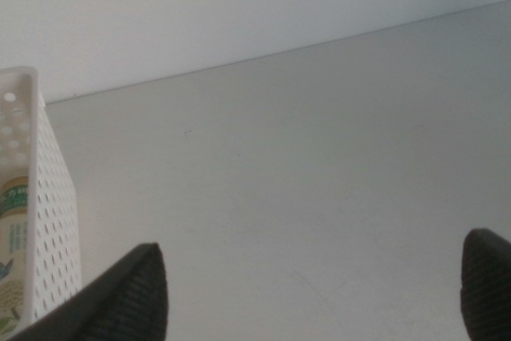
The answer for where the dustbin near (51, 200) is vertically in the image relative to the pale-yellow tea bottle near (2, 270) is up.
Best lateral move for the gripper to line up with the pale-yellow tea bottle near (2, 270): left.
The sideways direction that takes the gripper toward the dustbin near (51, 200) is left.
